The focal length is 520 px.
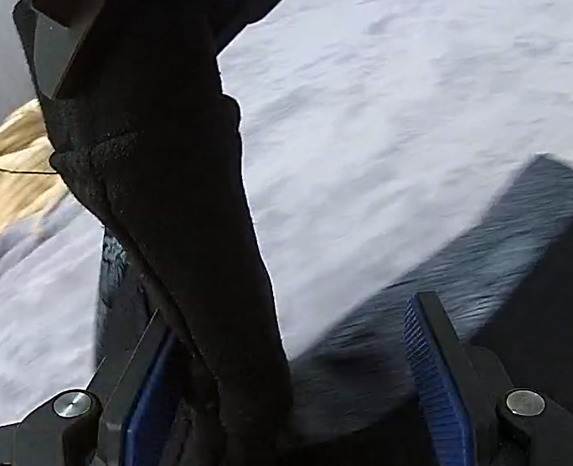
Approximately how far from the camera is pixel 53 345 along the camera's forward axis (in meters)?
0.487

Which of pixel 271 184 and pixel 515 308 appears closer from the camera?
pixel 515 308

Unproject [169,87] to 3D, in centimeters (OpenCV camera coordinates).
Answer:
(-1.7, -2.0, 7.0)

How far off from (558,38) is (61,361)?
0.568 m

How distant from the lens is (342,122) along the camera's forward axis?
20.39 inches

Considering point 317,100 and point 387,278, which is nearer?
point 387,278

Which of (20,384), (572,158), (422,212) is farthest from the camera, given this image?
(20,384)

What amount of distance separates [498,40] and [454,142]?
157 millimetres

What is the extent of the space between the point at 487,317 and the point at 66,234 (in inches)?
23.14

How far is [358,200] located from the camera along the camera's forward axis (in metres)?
0.407

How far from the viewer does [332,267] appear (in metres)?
0.366

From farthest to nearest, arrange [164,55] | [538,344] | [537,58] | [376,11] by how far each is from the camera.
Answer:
[376,11] → [537,58] → [538,344] → [164,55]

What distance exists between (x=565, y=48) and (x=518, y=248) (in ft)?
0.809

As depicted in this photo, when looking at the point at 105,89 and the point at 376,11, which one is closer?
the point at 105,89

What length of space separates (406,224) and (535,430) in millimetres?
290

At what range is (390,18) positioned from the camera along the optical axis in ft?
2.216

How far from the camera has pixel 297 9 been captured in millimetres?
991

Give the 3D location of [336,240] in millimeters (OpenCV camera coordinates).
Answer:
(37, 6, 386)

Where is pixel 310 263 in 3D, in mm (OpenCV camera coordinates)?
(18, 23, 382)

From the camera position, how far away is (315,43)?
2.509 feet

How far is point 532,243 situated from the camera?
0.872 feet

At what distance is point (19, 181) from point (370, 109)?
0.689 m

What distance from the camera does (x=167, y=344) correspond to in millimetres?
102
